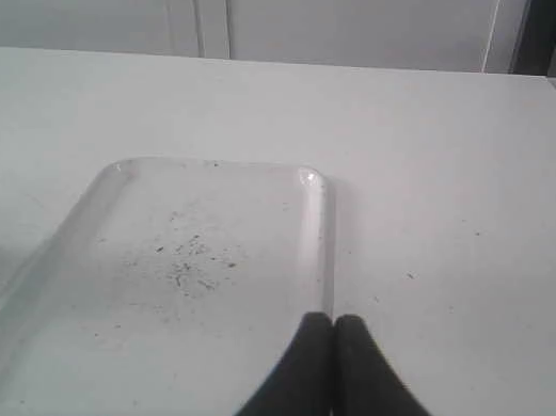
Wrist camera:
1. The tray at (57,333) closer than 20 cm to the fingertips? Write 1 for yes and 0 for no.
0
